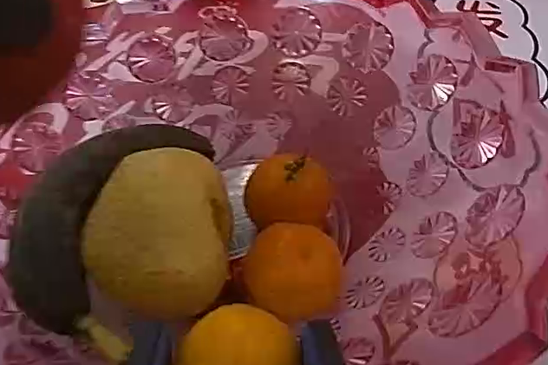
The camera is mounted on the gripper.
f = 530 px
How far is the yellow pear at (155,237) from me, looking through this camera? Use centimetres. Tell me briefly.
The yellow pear at (155,237) sits about 18.4 cm away.
